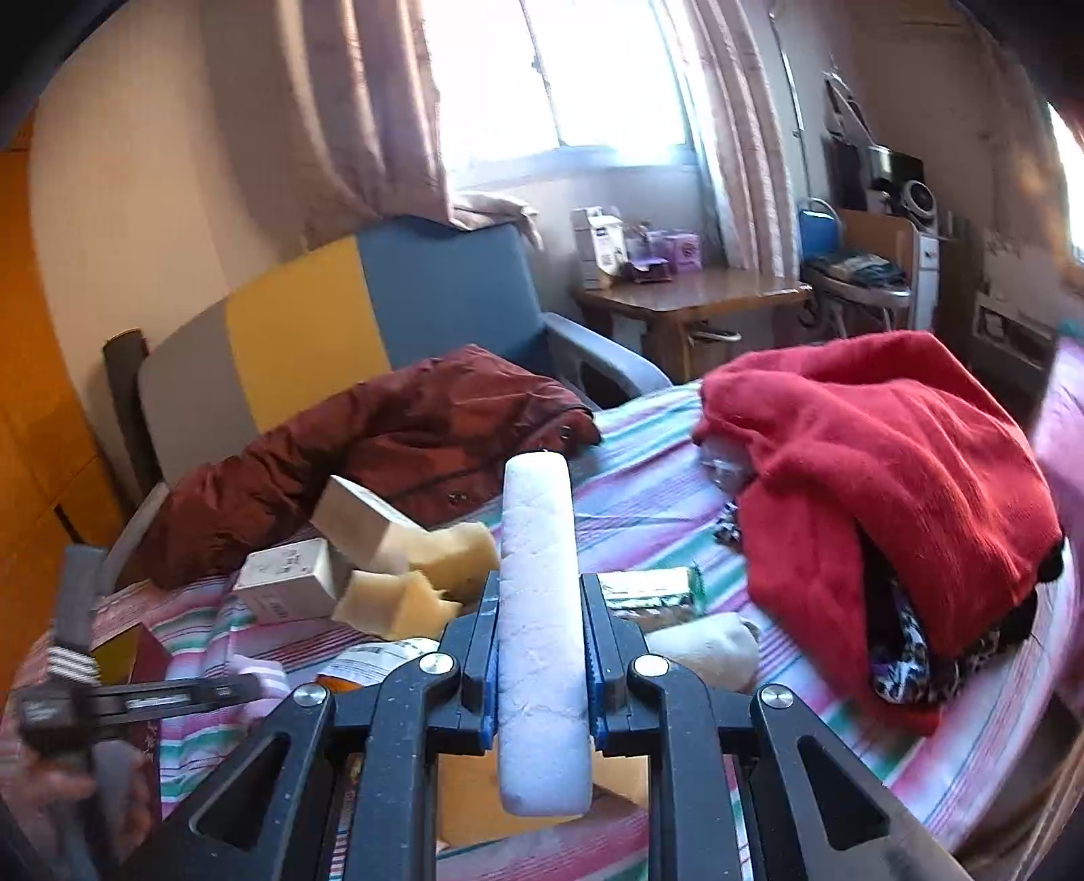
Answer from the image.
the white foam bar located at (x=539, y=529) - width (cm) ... 1.9
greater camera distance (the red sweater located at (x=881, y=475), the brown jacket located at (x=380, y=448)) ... brown jacket
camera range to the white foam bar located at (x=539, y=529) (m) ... 0.106
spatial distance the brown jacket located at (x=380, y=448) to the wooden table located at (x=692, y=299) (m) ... 0.740
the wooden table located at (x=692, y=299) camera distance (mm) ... 816
